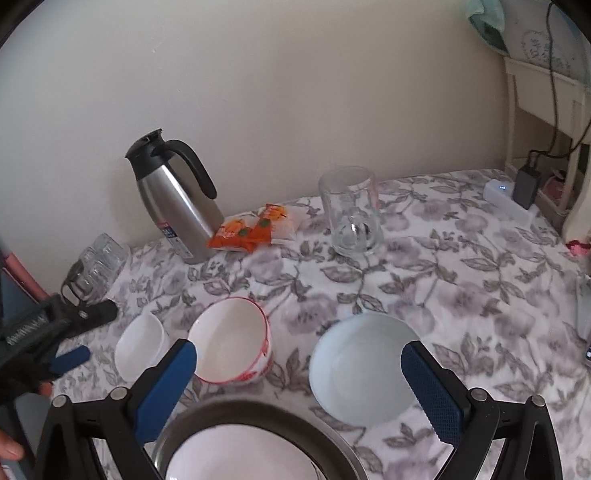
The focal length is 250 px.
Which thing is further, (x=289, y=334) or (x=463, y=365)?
(x=289, y=334)

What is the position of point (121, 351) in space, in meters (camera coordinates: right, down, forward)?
(-0.284, 0.170, 0.295)

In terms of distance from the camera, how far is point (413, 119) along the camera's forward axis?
1.402 feet

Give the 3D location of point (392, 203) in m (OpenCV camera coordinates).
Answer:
(0.178, -0.070, 0.430)

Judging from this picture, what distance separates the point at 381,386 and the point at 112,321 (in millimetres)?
254

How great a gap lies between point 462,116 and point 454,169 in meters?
0.132

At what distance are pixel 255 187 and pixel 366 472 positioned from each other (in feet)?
1.791

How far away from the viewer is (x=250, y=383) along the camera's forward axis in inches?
10.44

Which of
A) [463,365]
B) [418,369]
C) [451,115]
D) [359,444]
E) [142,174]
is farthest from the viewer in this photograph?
[451,115]

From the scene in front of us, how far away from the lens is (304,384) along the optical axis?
247mm

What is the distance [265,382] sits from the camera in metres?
0.261

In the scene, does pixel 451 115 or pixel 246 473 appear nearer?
pixel 246 473

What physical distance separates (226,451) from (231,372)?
0.122 m

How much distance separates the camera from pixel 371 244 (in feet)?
1.161

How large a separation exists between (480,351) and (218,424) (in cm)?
29.5

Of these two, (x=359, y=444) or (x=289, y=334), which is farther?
(x=289, y=334)

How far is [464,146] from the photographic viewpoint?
1.441 feet

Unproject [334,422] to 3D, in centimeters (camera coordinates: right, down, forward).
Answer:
(4.2, 18.9, 20.5)

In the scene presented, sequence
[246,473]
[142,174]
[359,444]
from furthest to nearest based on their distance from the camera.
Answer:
[142,174] → [359,444] → [246,473]

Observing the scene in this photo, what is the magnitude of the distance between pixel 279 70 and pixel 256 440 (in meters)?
0.551

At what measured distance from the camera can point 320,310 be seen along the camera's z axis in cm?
31.6

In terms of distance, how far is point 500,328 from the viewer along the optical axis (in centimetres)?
20.7

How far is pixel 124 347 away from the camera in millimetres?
303
